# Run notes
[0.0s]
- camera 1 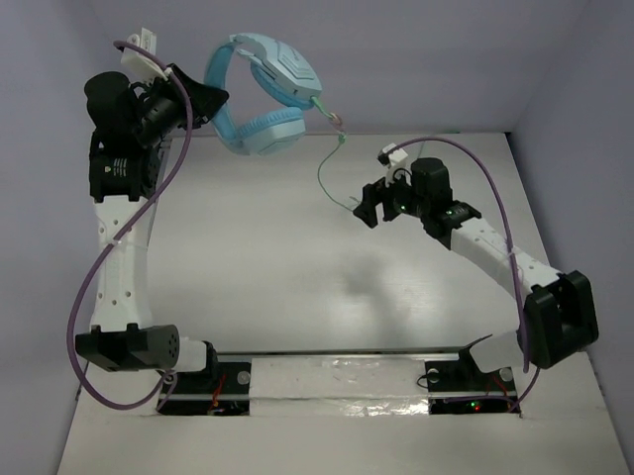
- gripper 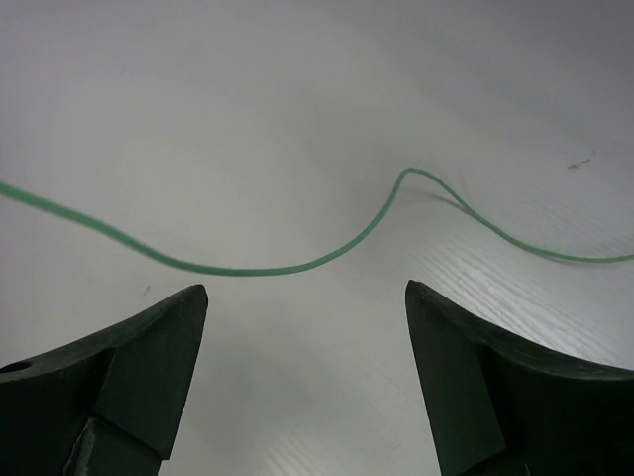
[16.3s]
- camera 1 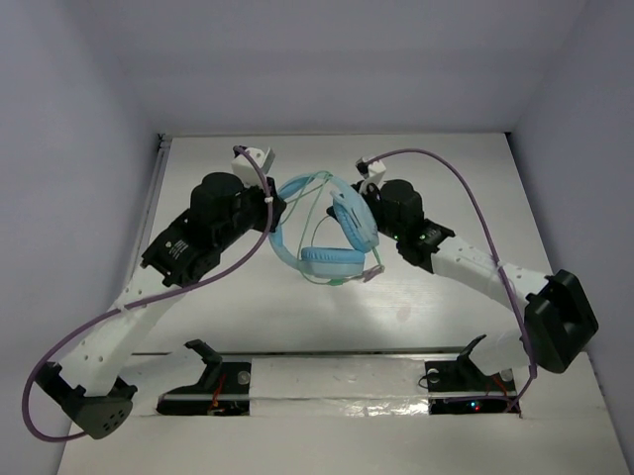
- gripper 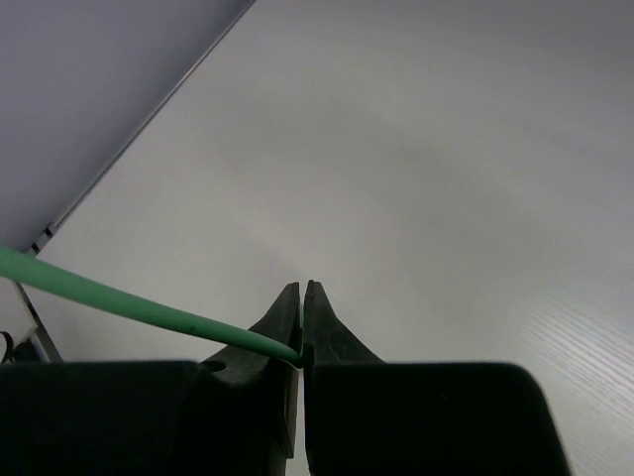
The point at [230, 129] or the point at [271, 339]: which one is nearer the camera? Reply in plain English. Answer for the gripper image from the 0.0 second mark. Looks like the point at [271, 339].
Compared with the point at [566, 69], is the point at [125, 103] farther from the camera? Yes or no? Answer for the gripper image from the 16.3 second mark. yes
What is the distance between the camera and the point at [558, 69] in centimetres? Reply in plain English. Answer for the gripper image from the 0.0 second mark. Around 33.1 centimeters.
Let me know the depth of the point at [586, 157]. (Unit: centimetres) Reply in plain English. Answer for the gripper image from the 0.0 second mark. 31.0 centimeters from the camera.
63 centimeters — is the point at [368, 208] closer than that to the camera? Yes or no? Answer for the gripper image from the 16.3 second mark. yes
